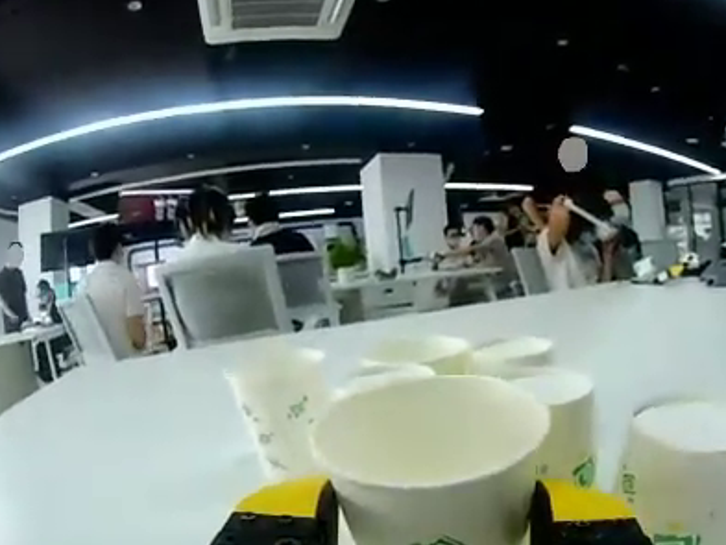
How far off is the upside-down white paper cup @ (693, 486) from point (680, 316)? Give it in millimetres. 666 mm or so.
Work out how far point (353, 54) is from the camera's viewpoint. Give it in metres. Somewhere near 2.885 m.
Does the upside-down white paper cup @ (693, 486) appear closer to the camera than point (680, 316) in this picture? Yep.
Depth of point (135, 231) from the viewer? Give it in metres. I'd say 2.245 m.
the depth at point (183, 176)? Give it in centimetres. Approximately 503.4 cm.
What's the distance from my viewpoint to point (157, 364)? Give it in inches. That's 27.9 in.
